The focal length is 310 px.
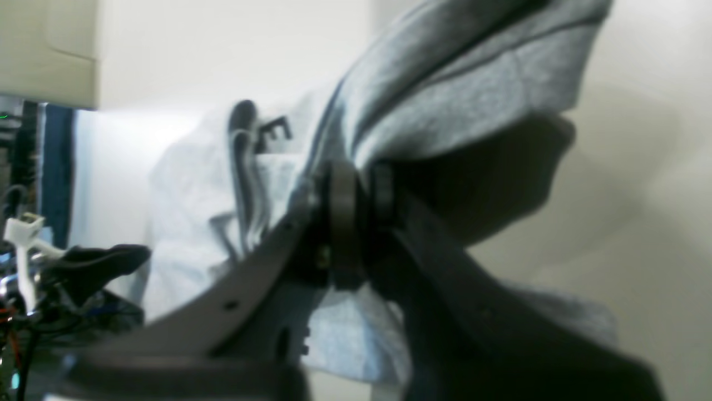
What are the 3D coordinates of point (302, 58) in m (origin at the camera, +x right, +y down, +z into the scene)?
(-0.040, -0.105, 0.225)

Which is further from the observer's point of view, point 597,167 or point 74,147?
point 74,147

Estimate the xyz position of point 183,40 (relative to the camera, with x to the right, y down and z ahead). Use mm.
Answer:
(-197, -183, 345)

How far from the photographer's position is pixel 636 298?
0.113 meters

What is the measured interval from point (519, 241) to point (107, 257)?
39.7cm

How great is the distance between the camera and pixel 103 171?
1.761ft

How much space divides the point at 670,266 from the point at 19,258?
49.8 centimetres

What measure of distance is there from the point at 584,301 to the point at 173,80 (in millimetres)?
433

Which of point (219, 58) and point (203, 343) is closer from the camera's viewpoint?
point (203, 343)

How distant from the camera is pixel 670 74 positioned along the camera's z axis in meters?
0.108

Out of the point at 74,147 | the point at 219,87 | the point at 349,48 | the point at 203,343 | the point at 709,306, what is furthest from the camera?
the point at 74,147

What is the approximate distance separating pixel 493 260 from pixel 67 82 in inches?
32.22

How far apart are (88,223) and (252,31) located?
578 millimetres

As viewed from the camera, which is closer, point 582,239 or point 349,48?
point 582,239

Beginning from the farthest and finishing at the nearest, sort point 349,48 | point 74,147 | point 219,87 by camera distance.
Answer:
point 74,147 → point 219,87 → point 349,48

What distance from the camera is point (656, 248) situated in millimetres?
110

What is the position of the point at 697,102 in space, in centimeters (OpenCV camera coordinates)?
(11.8, -3.4, 10.3)

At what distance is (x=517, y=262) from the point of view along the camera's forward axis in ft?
0.442

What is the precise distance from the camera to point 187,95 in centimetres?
33.8

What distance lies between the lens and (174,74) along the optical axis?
35.9 cm

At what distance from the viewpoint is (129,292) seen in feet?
1.341

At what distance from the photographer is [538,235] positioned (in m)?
0.131

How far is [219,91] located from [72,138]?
66.1 centimetres
